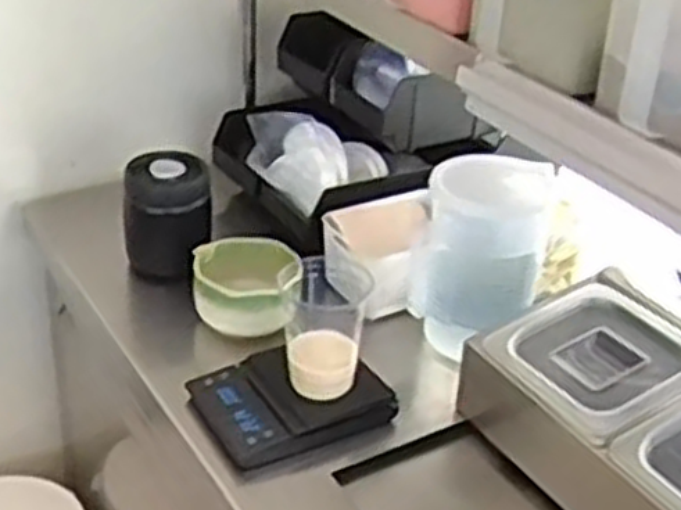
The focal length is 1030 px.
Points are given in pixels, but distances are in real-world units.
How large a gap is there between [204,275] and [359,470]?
26.8 centimetres

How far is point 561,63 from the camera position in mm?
867

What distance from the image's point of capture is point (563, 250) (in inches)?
48.10

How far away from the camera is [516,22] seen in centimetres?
87.7

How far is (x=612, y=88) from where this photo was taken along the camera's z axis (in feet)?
2.666

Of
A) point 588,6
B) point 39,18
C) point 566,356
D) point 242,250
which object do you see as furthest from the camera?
point 39,18

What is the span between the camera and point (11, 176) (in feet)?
4.360

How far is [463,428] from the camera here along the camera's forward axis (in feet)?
3.398

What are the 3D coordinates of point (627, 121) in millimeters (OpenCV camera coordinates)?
(222, -104, 794)

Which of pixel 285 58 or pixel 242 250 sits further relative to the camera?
pixel 285 58

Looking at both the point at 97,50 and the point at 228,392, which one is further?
the point at 97,50

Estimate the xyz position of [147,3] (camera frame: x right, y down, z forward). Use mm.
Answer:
(-246, -321, 1309)

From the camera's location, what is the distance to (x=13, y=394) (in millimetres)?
1446

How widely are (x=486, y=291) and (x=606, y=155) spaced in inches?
11.96

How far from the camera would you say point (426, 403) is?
3.786 ft

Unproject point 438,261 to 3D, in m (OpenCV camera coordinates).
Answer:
(0.102, 0.006, 1.058)

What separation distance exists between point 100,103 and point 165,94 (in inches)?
3.38

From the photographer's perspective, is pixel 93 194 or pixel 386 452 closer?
pixel 386 452

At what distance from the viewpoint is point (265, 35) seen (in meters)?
1.346

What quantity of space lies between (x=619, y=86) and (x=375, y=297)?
0.416 m

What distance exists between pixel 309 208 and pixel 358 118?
0.434 ft

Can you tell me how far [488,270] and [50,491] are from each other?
726 mm

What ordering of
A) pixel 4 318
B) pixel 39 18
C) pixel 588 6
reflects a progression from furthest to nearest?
pixel 4 318, pixel 39 18, pixel 588 6
